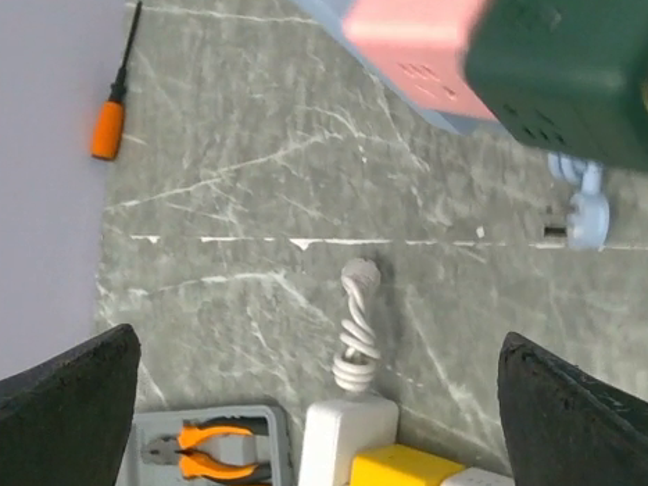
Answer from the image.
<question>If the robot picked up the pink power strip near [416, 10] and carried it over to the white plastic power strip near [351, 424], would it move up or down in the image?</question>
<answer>down</answer>
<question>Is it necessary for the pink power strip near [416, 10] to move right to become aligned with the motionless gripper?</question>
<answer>no</answer>
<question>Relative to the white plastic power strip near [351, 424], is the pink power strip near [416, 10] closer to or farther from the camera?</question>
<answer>closer</answer>
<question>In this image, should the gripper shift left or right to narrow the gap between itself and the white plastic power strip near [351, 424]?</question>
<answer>right</answer>
